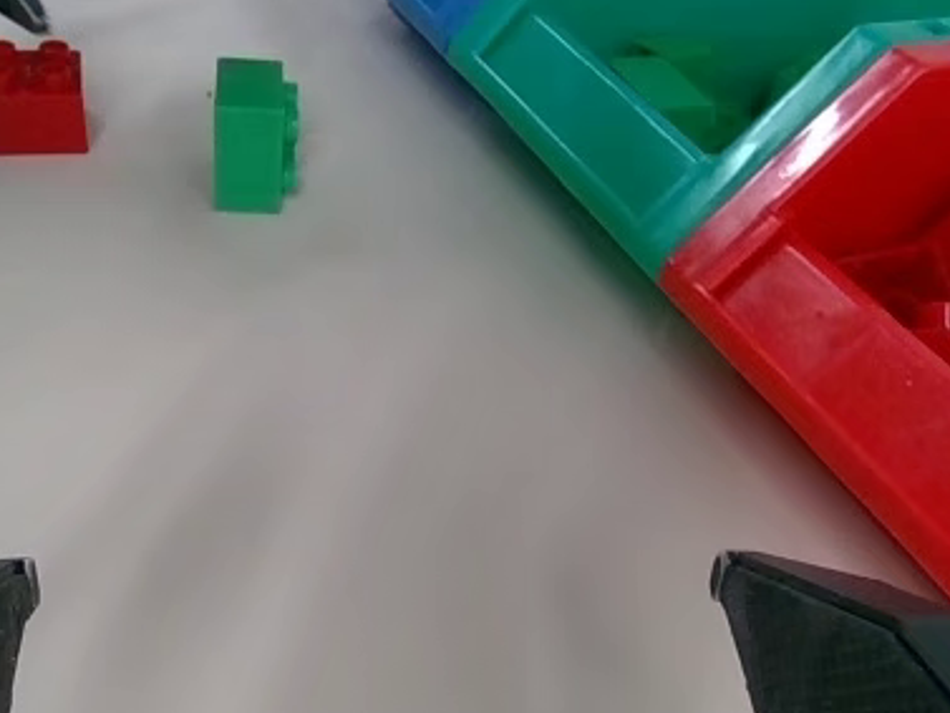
> What gripper opening do I need for the small green studded plastic brick at (255, 99)? [cm]
2.2
> What's the biggest dimension of the small green studded plastic brick at (255, 99)? [cm]
4.1
> The small green studded plastic brick at (255, 99) is how far from the camera? [cm]
26.6
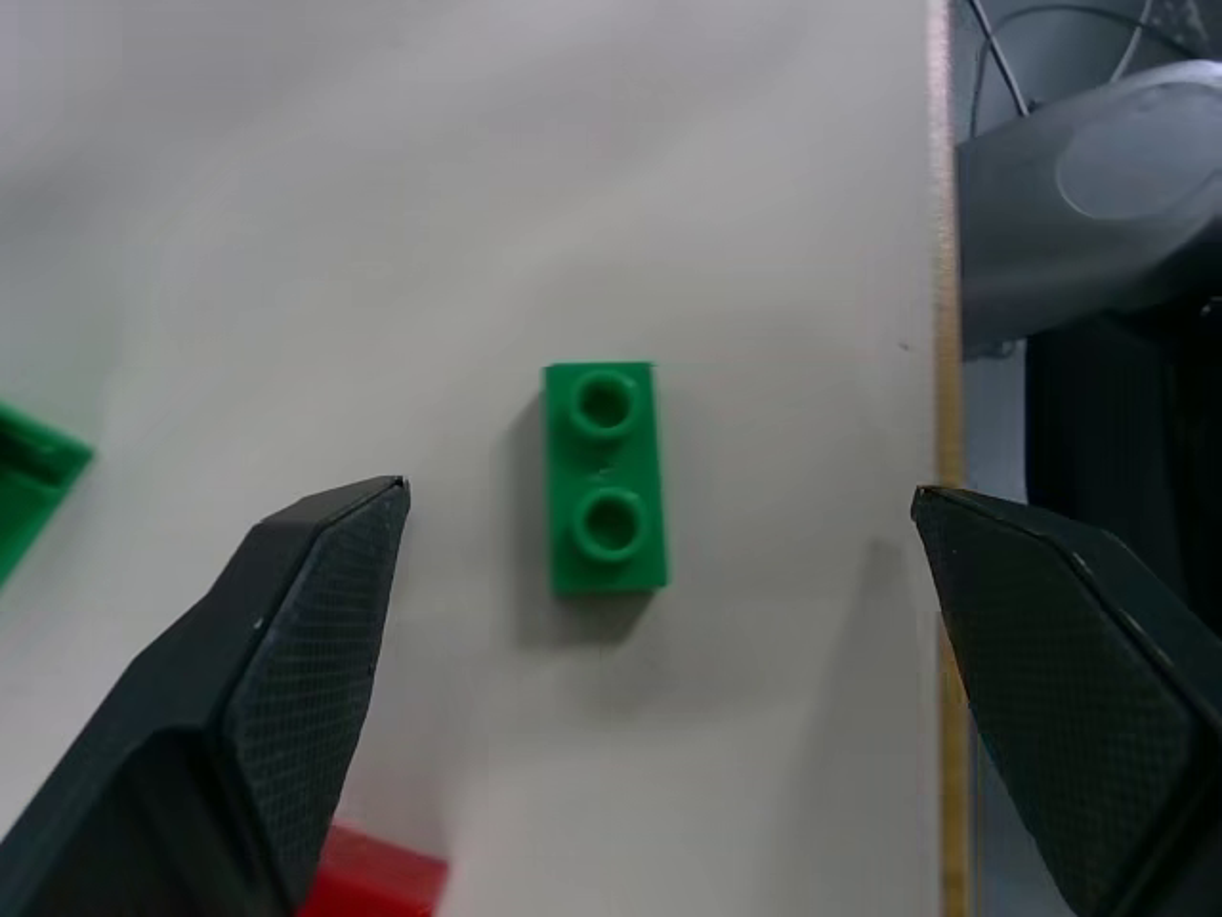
> The red block is how far from the camera? [cm]
9.0
